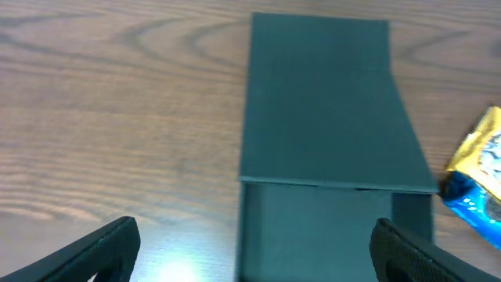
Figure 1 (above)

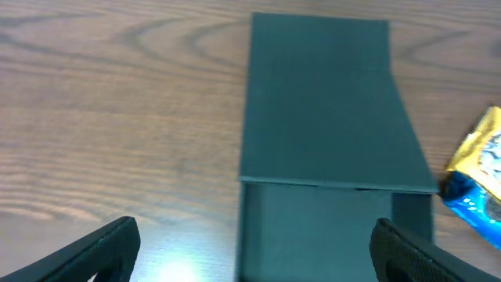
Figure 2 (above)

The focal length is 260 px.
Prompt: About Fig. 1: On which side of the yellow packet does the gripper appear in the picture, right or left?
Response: Left

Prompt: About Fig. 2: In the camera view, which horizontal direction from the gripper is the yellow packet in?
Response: Right

